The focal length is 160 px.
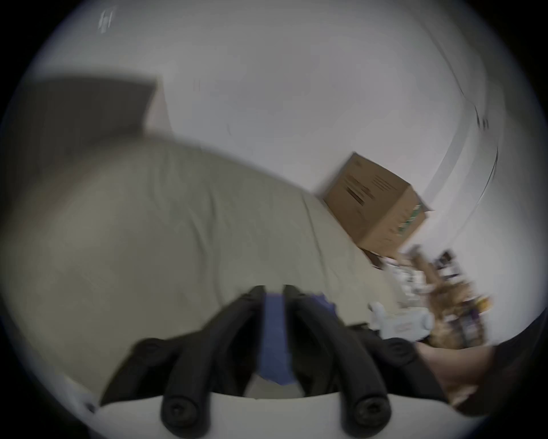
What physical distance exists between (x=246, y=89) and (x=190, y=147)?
495 millimetres

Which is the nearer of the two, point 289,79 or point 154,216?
point 154,216

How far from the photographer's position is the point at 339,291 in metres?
0.469

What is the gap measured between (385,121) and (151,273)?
170.1 centimetres

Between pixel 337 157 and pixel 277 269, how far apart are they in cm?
110.7

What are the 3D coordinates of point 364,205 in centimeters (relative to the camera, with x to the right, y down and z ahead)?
(59.2, -9.9, 95.2)

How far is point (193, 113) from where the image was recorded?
2.619 feet

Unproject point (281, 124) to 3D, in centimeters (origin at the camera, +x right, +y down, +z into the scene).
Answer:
(5.1, -63.8, 96.2)

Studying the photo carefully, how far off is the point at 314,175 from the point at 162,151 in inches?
41.80

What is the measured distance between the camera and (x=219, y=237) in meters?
0.391

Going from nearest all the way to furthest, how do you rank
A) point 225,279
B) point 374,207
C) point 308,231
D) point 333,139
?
point 225,279 → point 308,231 → point 374,207 → point 333,139

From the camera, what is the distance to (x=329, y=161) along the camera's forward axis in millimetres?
1186

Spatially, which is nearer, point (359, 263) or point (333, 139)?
point (359, 263)

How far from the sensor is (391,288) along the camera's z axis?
2.398 feet

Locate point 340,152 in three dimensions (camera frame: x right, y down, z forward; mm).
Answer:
(526, -536, 1152)

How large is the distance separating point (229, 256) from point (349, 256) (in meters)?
0.592

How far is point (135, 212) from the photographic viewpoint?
11.61 inches

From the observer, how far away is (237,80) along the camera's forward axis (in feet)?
2.410

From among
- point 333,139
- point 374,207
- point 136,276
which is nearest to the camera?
point 136,276

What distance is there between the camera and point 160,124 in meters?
0.774

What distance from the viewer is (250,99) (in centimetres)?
82.7

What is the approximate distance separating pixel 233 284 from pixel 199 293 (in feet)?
0.245

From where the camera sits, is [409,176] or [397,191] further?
[409,176]
